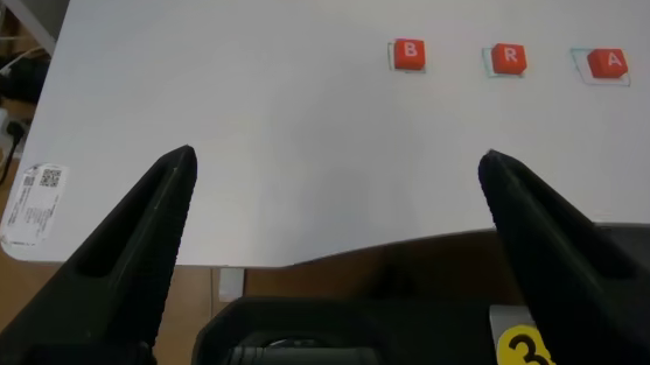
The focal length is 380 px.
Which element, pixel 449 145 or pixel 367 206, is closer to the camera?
pixel 367 206

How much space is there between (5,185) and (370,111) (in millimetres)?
1130

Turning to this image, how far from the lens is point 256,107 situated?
37.6 cm

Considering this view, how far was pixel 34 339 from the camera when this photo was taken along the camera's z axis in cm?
6.1

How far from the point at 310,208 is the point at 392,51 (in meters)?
0.20

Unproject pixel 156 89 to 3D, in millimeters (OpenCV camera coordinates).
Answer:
(-171, -95, 372)

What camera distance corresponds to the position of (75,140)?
344 mm

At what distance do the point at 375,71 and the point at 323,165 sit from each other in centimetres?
12.4

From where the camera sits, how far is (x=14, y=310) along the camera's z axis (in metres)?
0.91

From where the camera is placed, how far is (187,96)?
37.3 centimetres

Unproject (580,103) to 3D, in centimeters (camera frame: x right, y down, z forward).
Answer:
(27.9, -8.7, 42.2)

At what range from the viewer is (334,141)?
373 mm

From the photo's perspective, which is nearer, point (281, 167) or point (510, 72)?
point (281, 167)

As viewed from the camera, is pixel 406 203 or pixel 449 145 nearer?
pixel 406 203

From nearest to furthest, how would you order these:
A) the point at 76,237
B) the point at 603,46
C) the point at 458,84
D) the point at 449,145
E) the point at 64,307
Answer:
the point at 64,307 < the point at 76,237 < the point at 449,145 < the point at 458,84 < the point at 603,46

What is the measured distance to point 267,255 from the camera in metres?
0.33

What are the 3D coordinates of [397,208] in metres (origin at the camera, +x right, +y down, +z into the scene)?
(0.067, 0.024, 0.357)

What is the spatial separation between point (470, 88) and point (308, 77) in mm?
176

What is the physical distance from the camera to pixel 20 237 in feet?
1.02

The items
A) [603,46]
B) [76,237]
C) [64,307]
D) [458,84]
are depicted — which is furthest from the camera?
[603,46]

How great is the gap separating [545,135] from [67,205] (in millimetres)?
472

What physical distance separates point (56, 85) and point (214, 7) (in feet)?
0.60

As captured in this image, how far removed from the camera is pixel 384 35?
42.5 cm
